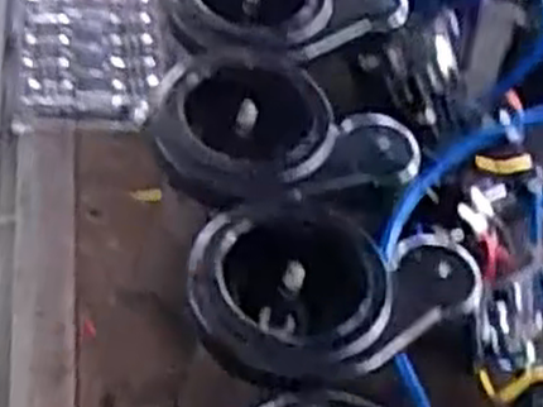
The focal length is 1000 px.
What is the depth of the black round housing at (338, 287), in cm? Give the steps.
Opposite edges: (186, 289), (480, 289)
Actual span ≈ 17.5 cm
Span in the image = 480 - 186 = 294 px
Depth = focal length × actual span / span in the image = 1000 × 17.5 / 294 = 59.5 cm
